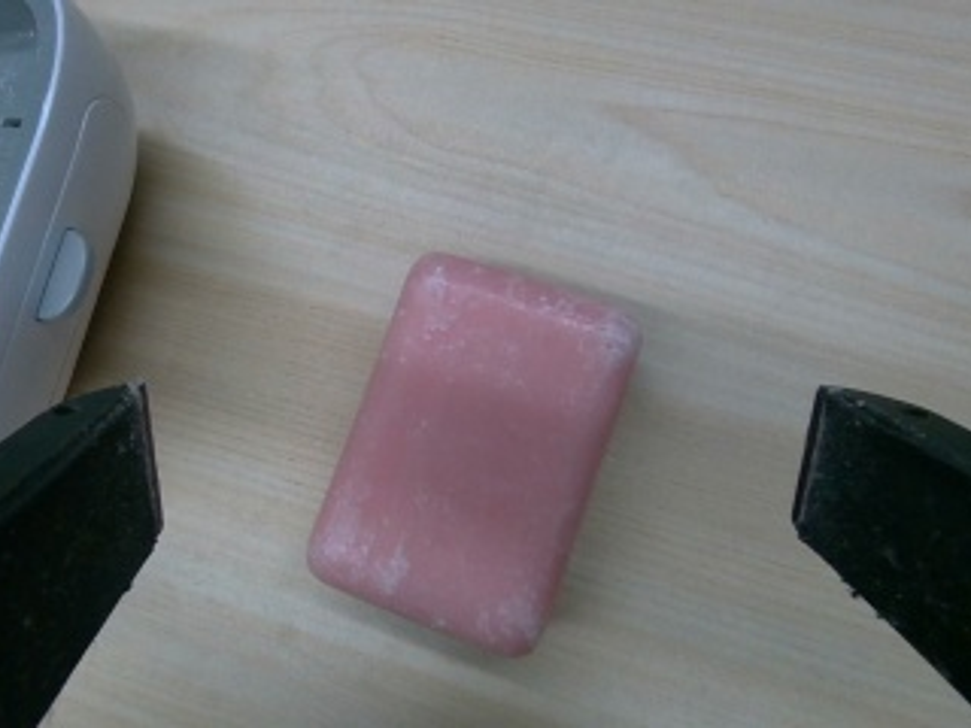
is the pink soap bar thinner than 2.7 inches across
Yes.
Measure longest side of the pink soap bar. In inches, please. No need to be exact. Reply in plain English.
My estimate is 3 inches.
The pink soap bar — depth? In inches, please. No need to be exact. Reply in plain English.
Approximately 5 inches.
